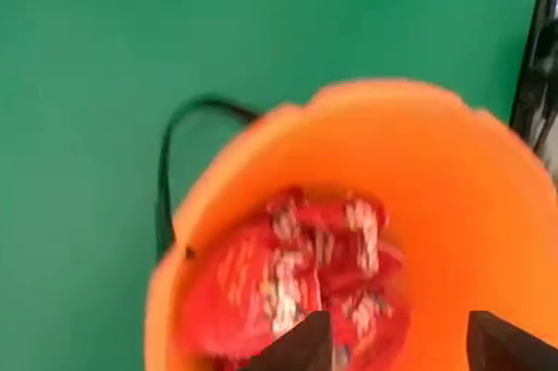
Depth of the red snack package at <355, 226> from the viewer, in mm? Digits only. 264
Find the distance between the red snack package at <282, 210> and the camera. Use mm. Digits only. 263
